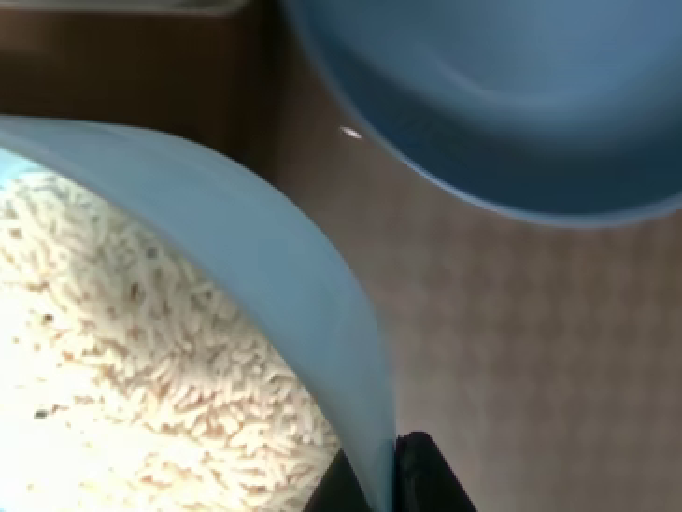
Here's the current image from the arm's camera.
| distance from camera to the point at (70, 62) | 21 centimeters. |
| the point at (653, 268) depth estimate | 25 centimeters. |
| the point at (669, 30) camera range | 23 centimeters. |
